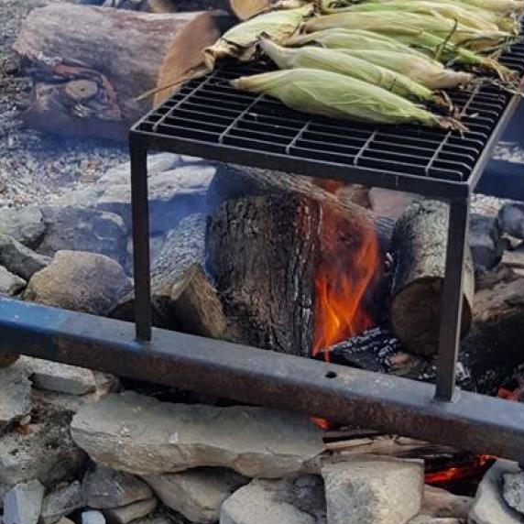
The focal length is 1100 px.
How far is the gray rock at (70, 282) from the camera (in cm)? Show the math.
Opposite edges: (32, 275), (128, 293)
Actual size ≈ 32.4 cm
Apparent size = √((128 − 32)² + (293 − 275)²) = 98 px
Depth = focal length × actual size / apparent size = 1100 × 32.4 / 98 = 363.7 cm
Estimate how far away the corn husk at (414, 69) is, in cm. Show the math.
Opposite edges: (345, 49), (458, 87)
Actual size ≈ 33.2 cm
Apparent size = √((458 − 345)² + (87 − 49)²) = 119 px
Depth = focal length × actual size / apparent size = 1100 × 33.2 / 119 = 306.9 cm
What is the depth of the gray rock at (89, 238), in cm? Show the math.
Opposite edges: (45, 226), (128, 238)
Actual size ≈ 33.3 cm
Apparent size = √((128 − 45)² + (238 − 226)²) = 84 px
Depth = focal length × actual size / apparent size = 1100 × 33.3 / 84 = 436.1 cm
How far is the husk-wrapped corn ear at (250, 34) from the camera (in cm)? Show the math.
Opposite edges: (203, 62), (314, 4)
Actual size ≈ 37.9 cm
Apparent size = √((314 − 203)² + (62 − 4)²) = 125 px
Depth = focal length × actual size / apparent size = 1100 × 37.9 / 125 = 333.5 cm
